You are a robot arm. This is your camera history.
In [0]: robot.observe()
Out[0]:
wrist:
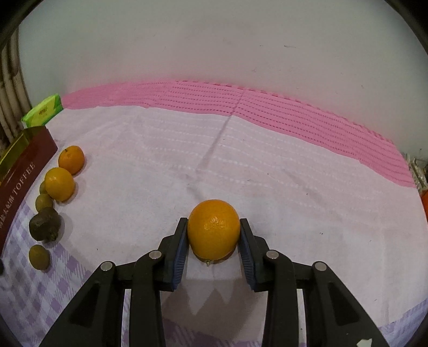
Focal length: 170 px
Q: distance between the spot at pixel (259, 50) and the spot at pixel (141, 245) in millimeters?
Around 373 mm, point to point.
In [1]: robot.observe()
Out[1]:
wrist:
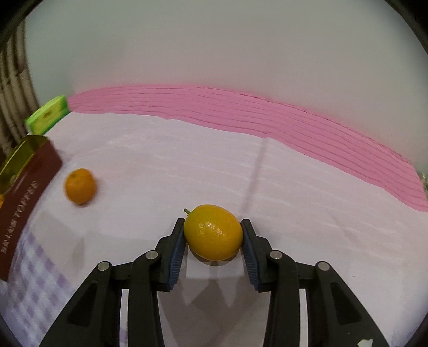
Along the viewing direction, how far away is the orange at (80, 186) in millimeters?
119 mm.
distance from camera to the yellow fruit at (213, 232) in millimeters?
About 93 mm.
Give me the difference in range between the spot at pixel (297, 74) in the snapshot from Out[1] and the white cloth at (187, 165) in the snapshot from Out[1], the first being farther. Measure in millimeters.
Approximately 72 mm.
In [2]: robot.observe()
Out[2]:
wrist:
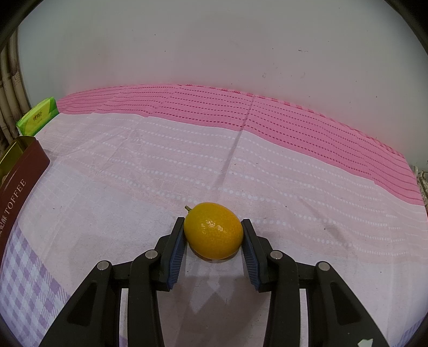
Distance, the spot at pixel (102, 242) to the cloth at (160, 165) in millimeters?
Best guess: 95 mm.
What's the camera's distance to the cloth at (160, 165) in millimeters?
Around 164 mm.
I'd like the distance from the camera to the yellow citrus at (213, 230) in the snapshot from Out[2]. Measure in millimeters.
93 mm from the camera.
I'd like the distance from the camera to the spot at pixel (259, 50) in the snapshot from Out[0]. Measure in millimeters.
The camera is 263 mm from the spot at pixel (259, 50) in the snapshot from Out[0].
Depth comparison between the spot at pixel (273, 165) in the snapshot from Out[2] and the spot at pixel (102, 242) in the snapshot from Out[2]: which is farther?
That's the spot at pixel (273, 165) in the snapshot from Out[2].
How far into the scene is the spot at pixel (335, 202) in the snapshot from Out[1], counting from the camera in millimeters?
I'd say 146 mm.
